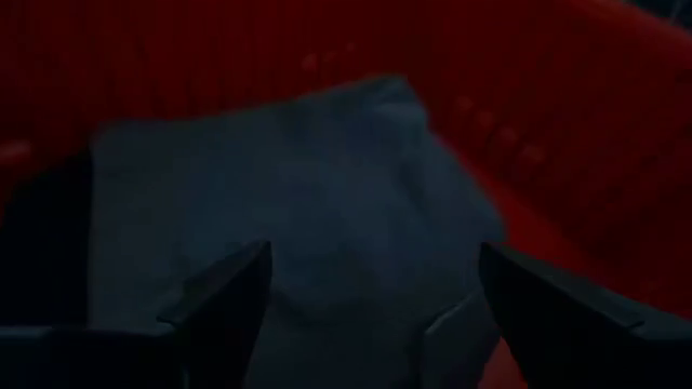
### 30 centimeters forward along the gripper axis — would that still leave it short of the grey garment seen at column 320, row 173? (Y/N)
N

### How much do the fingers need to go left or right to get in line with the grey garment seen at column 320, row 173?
left: 3.2 centimeters

